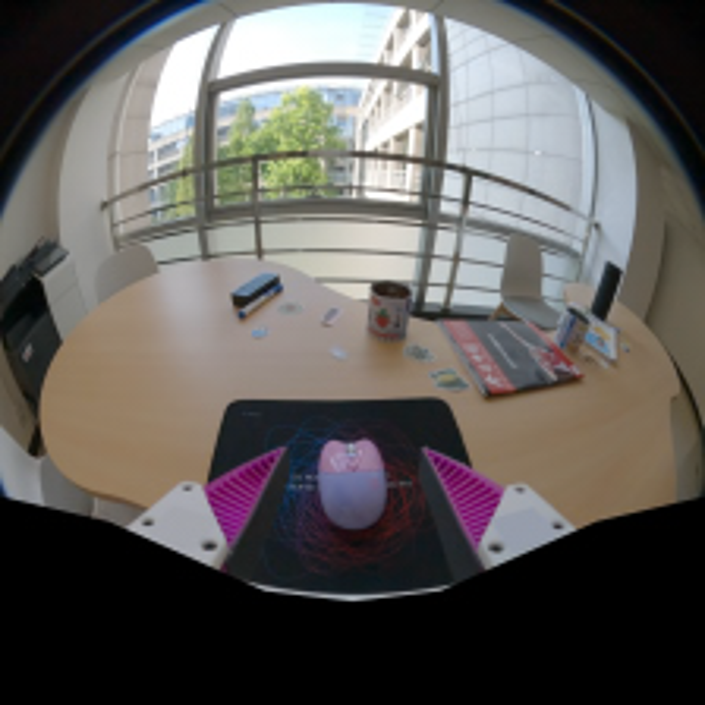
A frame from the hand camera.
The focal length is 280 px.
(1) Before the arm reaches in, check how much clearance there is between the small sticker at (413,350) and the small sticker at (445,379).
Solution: 2.9 centimetres.
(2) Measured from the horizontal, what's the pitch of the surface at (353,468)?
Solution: 18 deg.
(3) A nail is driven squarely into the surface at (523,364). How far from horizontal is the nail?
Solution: 89 deg.
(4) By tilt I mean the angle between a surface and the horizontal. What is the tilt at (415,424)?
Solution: 1 deg.
